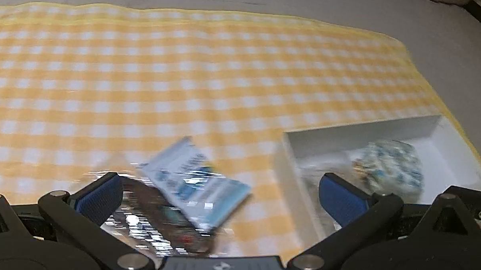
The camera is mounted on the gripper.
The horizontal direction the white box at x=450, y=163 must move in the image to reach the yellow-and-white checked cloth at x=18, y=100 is left.
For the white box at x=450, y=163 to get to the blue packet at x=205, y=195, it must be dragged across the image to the left.
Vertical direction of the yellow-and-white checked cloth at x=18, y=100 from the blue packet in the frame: up
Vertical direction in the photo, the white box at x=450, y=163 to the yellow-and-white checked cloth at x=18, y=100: up.
